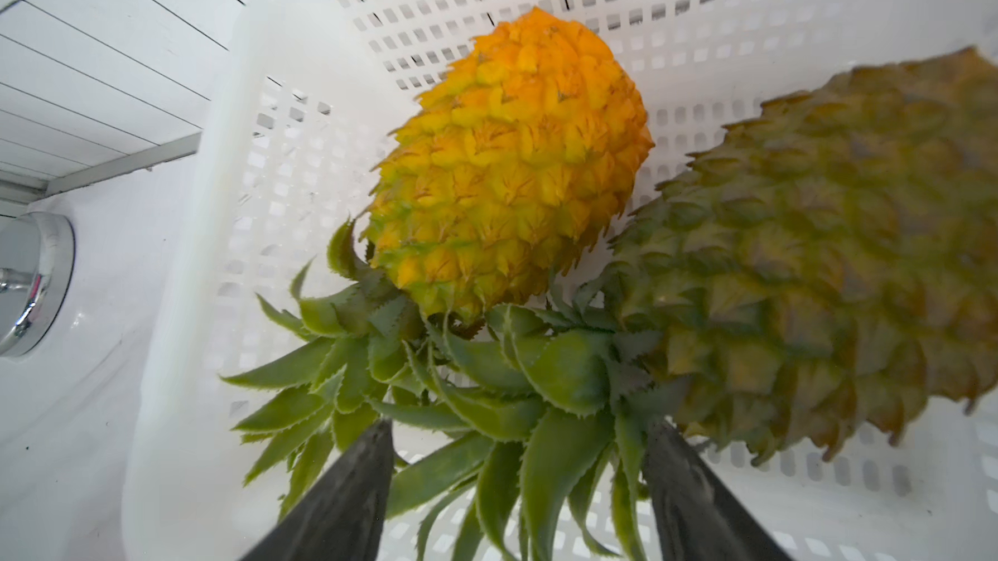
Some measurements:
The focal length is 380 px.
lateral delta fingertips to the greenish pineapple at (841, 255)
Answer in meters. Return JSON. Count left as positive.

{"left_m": -0.076}

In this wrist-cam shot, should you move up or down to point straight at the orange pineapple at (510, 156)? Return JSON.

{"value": "up"}

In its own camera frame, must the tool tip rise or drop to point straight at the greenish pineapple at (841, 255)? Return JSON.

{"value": "up"}

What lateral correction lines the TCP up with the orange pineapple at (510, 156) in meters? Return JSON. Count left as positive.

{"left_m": 0.005}

